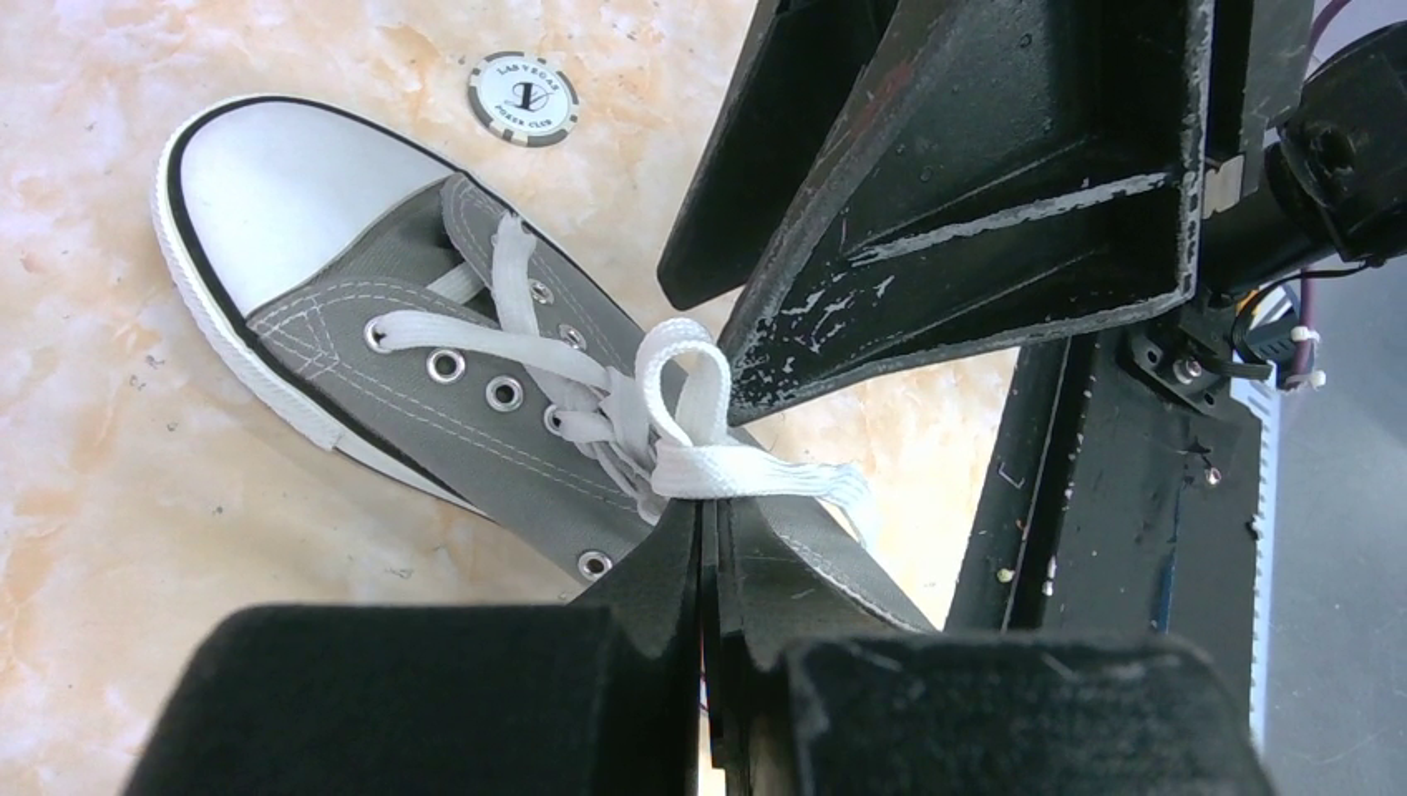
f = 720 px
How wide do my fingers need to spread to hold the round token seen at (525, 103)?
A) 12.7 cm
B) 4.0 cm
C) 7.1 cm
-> B) 4.0 cm
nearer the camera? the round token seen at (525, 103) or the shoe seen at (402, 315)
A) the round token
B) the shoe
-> B) the shoe
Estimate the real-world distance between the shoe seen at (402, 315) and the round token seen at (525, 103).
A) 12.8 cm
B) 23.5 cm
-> A) 12.8 cm
